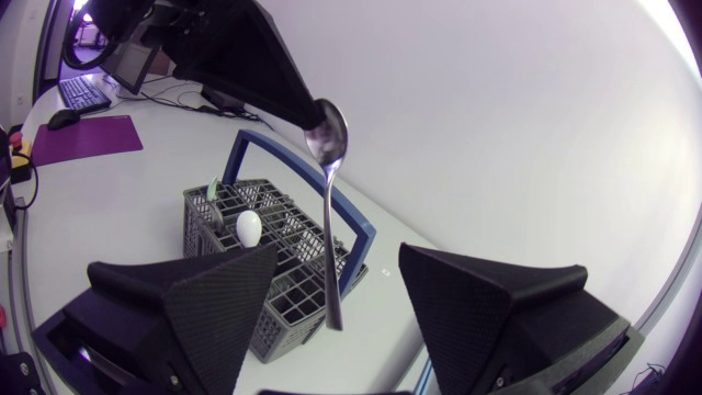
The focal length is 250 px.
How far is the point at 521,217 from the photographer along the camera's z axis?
568 mm

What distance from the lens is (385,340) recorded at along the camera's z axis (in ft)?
1.13

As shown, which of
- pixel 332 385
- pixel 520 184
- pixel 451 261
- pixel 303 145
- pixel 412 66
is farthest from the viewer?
pixel 303 145

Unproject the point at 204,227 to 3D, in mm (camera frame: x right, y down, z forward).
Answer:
(-149, 47, 242)

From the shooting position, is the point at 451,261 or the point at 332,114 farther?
the point at 332,114

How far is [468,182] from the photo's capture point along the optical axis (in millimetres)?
641

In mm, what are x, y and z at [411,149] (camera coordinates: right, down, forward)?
(210, -105, 714)

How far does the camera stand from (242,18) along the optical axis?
87mm

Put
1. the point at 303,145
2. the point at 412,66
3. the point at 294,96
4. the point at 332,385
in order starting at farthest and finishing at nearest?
the point at 303,145
the point at 412,66
the point at 332,385
the point at 294,96

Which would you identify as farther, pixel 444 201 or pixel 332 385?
pixel 444 201

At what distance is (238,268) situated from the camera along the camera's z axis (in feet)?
0.24

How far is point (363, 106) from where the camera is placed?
77.1 cm

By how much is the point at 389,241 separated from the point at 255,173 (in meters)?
0.39

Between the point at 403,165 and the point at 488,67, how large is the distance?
1.297 feet

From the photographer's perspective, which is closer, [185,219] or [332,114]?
[332,114]

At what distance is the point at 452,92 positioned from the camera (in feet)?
2.03

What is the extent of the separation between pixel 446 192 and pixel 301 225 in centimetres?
50.7

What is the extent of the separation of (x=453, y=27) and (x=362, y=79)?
34.1 centimetres

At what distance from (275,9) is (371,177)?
2.851 feet

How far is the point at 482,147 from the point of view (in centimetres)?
60.5

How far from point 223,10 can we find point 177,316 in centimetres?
11.1

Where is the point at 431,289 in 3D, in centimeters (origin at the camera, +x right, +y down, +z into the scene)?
(3.1, 3.6, 7.7)

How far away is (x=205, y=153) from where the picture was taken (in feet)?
1.98
